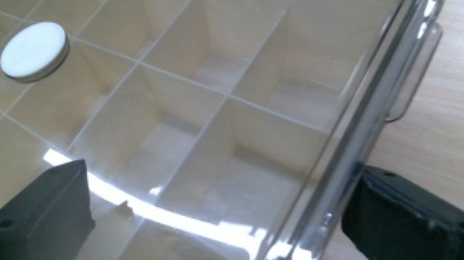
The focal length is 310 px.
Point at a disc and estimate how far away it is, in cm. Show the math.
Pixel: (34, 50)
Edge pixels: (1, 69), (67, 36)
Span in pixels = sqrt((67 - 1)^2 + (69 - 36)^2) = 74 px
True span: about 3.5 cm
Depth = focal length * true span / span in pixels = 310 * 3.5 / 74 = 14.7 cm
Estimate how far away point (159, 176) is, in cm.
18.7
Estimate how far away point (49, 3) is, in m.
0.230
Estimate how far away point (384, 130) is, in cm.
16.9
